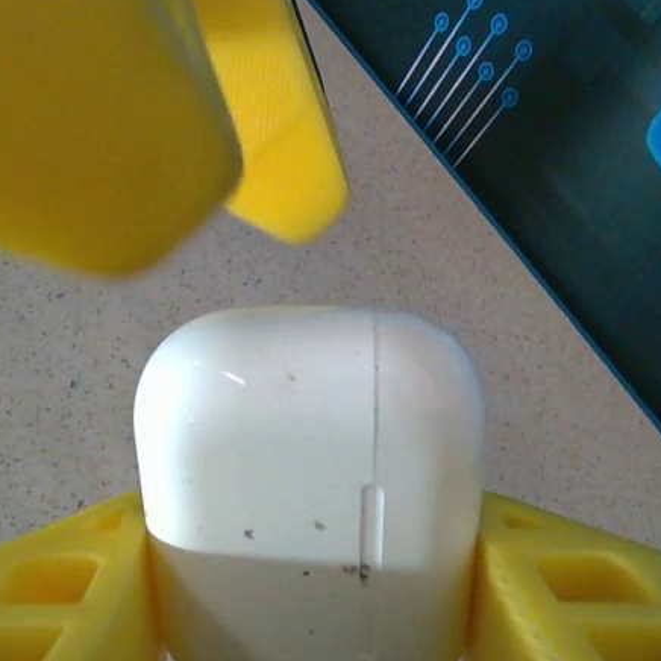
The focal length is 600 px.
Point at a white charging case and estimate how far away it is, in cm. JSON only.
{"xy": [308, 438], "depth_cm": 6.6}
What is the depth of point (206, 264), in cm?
44.4
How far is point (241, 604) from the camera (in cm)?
7.0
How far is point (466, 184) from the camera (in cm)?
63.4
